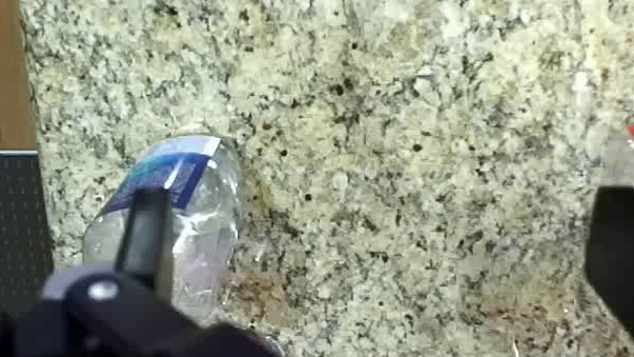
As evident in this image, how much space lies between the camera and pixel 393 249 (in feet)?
1.650

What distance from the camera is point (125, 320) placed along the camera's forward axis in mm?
107

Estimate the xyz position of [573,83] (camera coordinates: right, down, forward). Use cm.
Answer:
(14.6, -5.5, 45.9)

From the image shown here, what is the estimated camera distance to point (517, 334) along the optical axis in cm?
52.2

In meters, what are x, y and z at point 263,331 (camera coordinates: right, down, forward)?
(-0.037, 0.104, 0.530)

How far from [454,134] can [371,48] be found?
73 millimetres

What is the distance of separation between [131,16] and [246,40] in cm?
7.1

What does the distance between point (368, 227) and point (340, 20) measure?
0.439 ft

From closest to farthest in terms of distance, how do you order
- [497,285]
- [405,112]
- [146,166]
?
1. [146,166]
2. [405,112]
3. [497,285]

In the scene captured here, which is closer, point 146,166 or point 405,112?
point 146,166

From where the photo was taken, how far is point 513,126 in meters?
0.470

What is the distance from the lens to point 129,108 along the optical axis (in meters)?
0.474

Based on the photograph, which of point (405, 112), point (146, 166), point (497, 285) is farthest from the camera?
point (497, 285)

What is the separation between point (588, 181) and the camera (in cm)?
48.1

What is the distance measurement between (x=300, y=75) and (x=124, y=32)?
0.360ft

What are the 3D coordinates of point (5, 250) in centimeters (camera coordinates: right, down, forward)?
(-61.7, 14.2, 148.6)

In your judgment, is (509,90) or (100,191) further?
(100,191)

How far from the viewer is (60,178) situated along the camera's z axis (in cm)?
49.4

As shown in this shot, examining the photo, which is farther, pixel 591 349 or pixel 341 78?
pixel 591 349

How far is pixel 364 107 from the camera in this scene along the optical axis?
0.468m

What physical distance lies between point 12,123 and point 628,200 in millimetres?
1391

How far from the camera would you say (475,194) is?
487 mm

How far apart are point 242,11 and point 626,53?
21.9 cm
